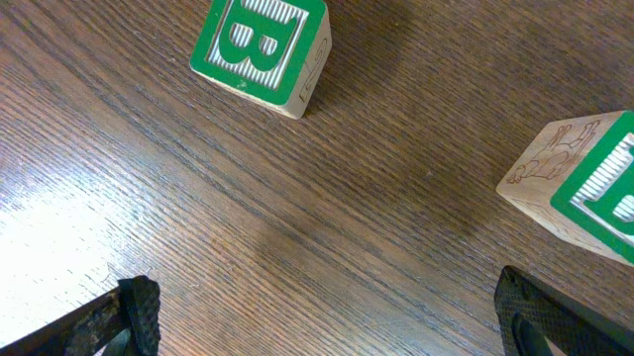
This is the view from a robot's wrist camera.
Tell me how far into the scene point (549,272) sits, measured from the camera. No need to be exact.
12 cm

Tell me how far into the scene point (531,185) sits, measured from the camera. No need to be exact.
10 cm

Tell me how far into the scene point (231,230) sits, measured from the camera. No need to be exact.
13 cm

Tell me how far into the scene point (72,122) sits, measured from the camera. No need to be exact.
13 cm

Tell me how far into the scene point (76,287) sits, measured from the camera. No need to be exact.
13 cm

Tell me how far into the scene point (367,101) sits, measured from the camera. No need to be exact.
12 cm

